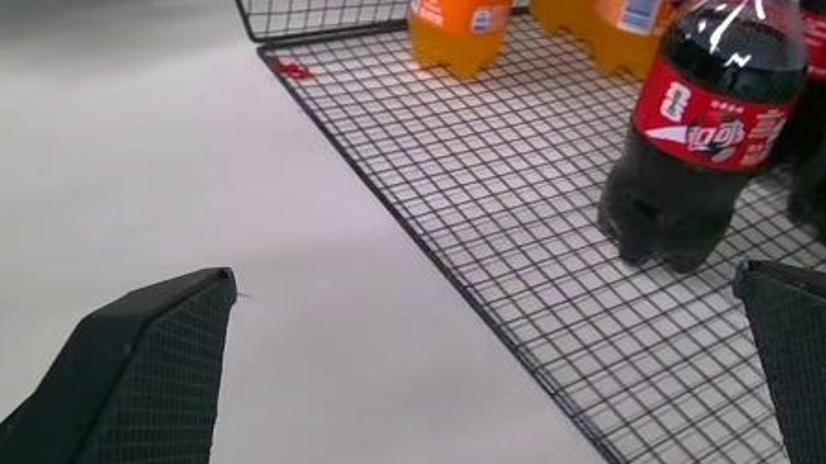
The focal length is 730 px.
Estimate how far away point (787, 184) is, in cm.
43.3
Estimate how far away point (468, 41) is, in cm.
44.2
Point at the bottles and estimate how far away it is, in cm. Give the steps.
Position in the image: (706, 101)
Edge pixels: (652, 65), (788, 120)
Apparent span = √((788 − 652)² + (120 − 65)²) = 147 px
Actual span ≈ 6.1 cm
Depth = focal length × actual span ÷ apparent span = 730 × 6.1 ÷ 147 = 30.3 cm
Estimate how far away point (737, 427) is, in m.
0.29
